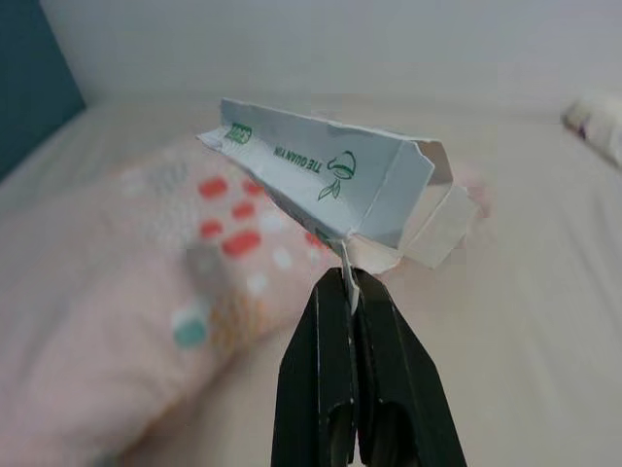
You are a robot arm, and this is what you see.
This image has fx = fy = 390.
Operator: What depth does the camera see the surface at (337, 210) at (cm)?
Robot: Its depth is about 12.2 centimeters.
Operator: What depth does the camera see the surface at (446, 424) at (cm)?
Robot: Its depth is about 6.4 centimeters.
Operator: What depth does the camera see the surface at (155, 427) at (cm)?
Robot: Its depth is about 31.9 centimeters.
